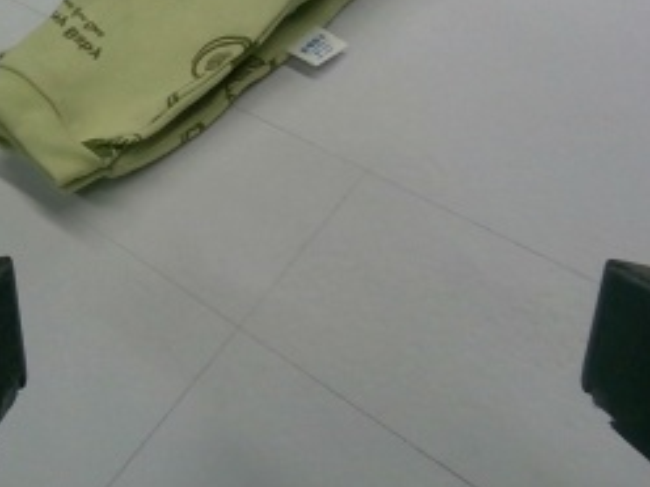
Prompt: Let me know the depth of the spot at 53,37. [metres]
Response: 0.254 metres.

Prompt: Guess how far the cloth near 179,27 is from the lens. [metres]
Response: 0.273 metres.

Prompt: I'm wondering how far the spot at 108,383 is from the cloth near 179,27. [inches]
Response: 6.8 inches.

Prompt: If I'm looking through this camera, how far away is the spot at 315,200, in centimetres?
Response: 25.0 centimetres.

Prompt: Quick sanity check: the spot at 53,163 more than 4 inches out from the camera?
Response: Yes.

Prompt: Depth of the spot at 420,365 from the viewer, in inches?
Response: 8.3 inches.

